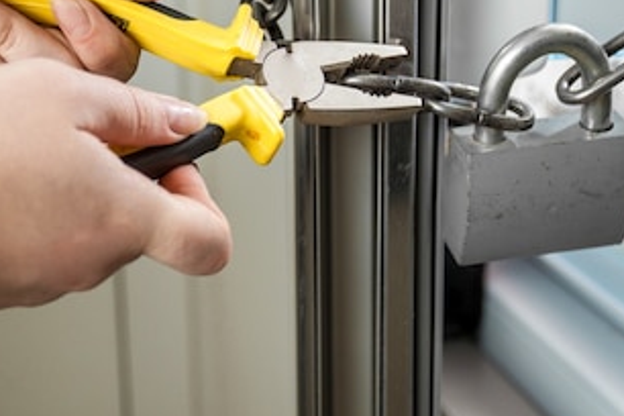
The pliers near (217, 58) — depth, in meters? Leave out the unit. 0.461
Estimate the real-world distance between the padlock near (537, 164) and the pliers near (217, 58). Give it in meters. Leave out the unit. 0.111
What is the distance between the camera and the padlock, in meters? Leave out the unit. 0.448
